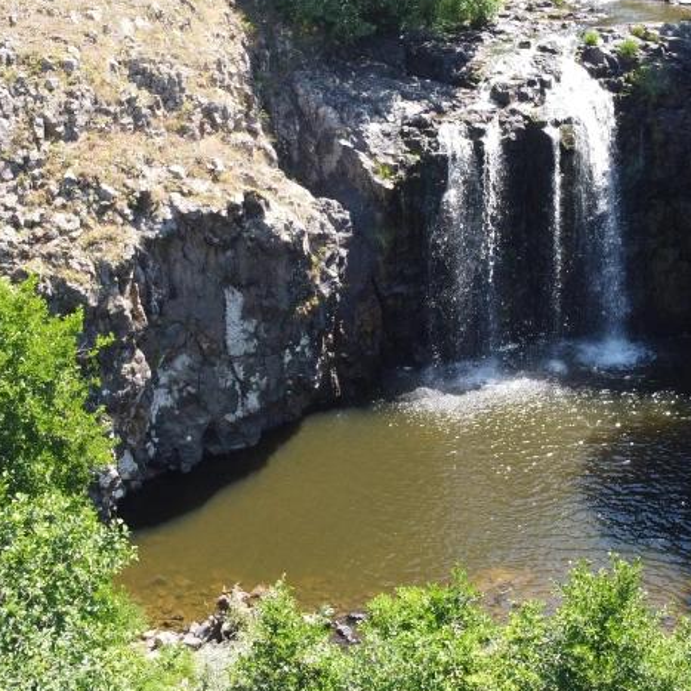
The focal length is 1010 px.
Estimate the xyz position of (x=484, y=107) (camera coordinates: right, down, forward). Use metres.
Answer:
(5.23, -8.95, 37.57)

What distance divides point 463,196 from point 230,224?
9.56 m

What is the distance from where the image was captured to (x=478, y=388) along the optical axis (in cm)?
3566

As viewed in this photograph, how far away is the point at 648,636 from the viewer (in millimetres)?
16965

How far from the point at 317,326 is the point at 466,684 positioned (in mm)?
17351

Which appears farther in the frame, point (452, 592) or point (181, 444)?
point (181, 444)

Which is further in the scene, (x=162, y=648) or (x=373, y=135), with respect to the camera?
(x=373, y=135)

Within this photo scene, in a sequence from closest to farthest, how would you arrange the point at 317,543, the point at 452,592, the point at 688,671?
the point at 688,671 → the point at 452,592 → the point at 317,543

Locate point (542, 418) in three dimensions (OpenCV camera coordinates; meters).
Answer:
(6.61, 2.43, 33.73)

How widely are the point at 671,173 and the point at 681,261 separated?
11.3 feet

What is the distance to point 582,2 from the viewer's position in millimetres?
47578

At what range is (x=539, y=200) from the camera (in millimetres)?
37875

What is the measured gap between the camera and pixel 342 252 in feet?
115

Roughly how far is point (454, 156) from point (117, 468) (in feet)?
53.8

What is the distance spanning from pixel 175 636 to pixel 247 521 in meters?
5.13

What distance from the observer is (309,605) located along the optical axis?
89.4 feet

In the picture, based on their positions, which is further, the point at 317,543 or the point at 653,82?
the point at 653,82

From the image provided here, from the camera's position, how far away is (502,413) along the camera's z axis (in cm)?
3407

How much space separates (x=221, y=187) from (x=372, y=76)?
994 cm

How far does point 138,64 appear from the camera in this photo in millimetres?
34100

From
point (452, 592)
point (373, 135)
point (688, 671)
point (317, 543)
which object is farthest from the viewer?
point (373, 135)

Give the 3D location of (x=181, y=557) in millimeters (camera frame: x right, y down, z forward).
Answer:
(-4702, 6059, 29093)

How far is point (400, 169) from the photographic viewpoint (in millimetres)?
35848
